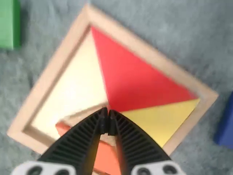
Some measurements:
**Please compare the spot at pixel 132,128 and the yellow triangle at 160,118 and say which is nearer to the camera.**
The spot at pixel 132,128 is the nearer one.

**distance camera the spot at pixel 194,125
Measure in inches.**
About 5.3 inches from the camera.

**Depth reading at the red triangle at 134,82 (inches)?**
Depth: 5.0 inches.

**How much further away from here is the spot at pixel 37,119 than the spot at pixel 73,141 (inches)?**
The spot at pixel 37,119 is 1.9 inches farther back.

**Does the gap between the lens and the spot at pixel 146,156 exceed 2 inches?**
yes

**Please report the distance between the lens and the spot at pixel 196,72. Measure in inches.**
5.3 inches from the camera.

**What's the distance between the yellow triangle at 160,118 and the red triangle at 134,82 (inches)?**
That's roughly 1.4 inches.

